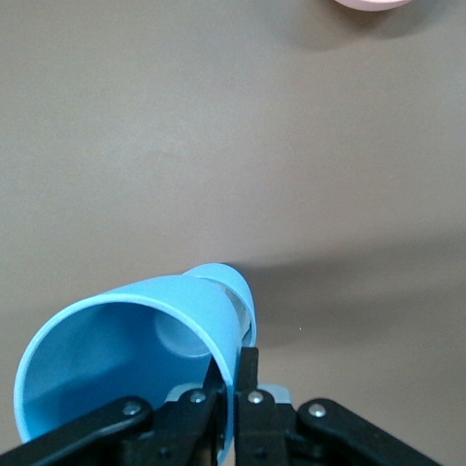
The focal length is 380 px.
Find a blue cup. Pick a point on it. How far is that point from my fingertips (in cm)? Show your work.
Where the fingertips would meet: pixel (237, 371), depth ~ 16.4 cm
Blue cup: pixel (142, 339), depth ~ 20.1 cm
Forward = object depth - fingertip depth = 20.1 - 16.4 = 3.7 cm
Right of the fingertips ~ -5.4 cm
Down from the fingertips ~ -0.3 cm
Straight-line distance = sqrt(forward**2 + right**2 + down**2) = sqrt(3.7**2 + (-5.4)**2 + (-0.3)**2) = 6.6 cm
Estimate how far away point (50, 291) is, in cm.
36.2
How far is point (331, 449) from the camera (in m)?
0.10
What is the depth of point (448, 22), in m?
0.33
